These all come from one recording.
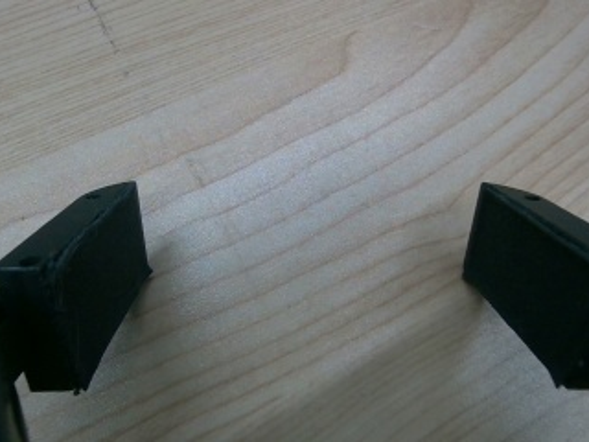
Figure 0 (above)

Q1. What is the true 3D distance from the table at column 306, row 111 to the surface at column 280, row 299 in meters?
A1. Approximately 0.059 meters.

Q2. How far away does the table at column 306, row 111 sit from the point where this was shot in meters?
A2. About 0.124 meters.

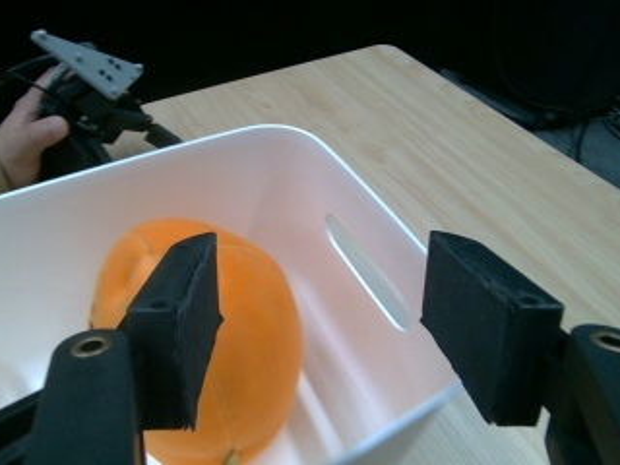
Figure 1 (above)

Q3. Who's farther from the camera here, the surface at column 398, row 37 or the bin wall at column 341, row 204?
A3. The surface at column 398, row 37 is deeper.

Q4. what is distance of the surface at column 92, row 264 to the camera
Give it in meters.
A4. It's roughly 0.253 meters from the lens.

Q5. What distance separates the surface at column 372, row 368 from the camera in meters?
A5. Estimated at 0.275 meters.

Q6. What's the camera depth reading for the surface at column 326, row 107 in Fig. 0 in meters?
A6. I'd say 0.125 meters.

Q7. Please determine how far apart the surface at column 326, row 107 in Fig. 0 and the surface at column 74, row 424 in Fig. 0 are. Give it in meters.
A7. Around 0.108 meters, point to point.

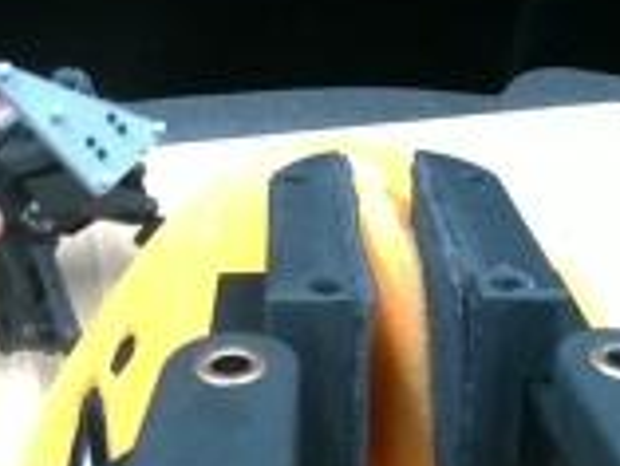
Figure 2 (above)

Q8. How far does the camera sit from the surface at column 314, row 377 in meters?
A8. About 0.079 meters.

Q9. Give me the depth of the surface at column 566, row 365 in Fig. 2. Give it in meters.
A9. Close to 0.071 meters.

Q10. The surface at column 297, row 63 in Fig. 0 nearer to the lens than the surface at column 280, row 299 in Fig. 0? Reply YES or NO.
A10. NO

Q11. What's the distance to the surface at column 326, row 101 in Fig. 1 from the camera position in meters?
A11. About 0.550 meters from the camera.

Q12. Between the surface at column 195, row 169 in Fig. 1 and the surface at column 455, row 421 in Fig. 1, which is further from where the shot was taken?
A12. The farther one is the surface at column 455, row 421 in Fig. 1.

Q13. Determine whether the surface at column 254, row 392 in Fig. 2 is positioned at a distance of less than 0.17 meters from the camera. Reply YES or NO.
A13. YES

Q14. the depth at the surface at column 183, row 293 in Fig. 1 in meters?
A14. The camera is 0.073 meters from the surface at column 183, row 293 in Fig. 1.

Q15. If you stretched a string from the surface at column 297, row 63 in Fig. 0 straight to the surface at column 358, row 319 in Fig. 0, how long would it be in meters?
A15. Straight line: 0.084 meters.

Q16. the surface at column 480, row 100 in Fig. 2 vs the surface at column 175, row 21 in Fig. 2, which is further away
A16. The surface at column 480, row 100 in Fig. 2 is the farther one.

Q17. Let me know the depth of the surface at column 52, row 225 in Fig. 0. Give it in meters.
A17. 0.070 meters.

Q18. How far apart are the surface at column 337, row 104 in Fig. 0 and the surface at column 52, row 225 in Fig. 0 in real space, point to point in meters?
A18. Somewhere around 0.088 meters.

